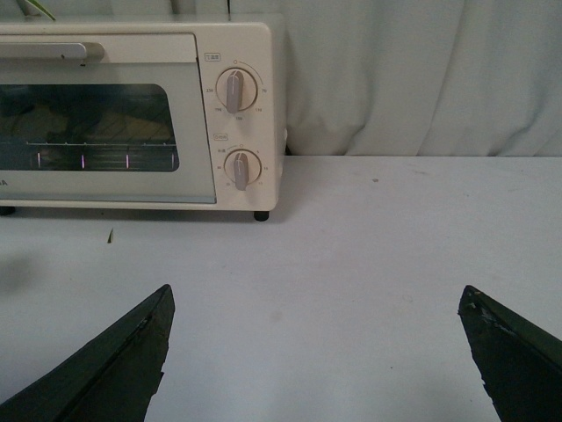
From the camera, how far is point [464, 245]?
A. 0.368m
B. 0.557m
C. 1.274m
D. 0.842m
A. 0.368m
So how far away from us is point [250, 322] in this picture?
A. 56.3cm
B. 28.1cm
B. 28.1cm
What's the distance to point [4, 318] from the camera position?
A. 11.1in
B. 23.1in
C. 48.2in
A. 11.1in
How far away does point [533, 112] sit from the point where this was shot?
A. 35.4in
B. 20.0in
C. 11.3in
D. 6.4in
B. 20.0in
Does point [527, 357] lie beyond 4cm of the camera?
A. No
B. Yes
B. Yes
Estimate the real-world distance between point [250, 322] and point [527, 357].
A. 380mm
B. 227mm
B. 227mm
